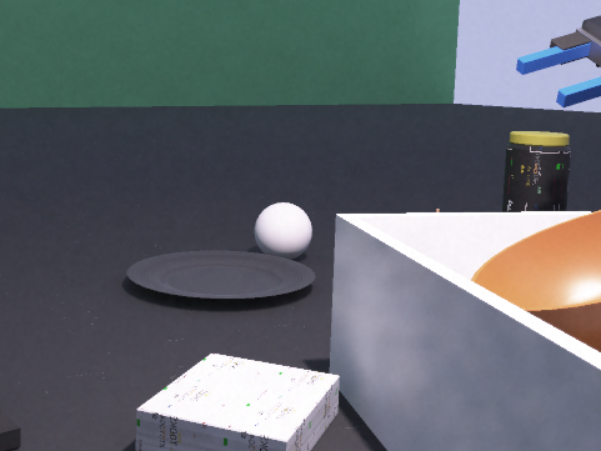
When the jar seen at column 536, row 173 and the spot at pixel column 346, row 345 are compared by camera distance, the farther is the jar seen at column 536, row 173.
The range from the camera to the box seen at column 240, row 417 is 45.4 centimeters.
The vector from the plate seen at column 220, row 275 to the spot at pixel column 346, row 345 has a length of 31.2 centimeters.
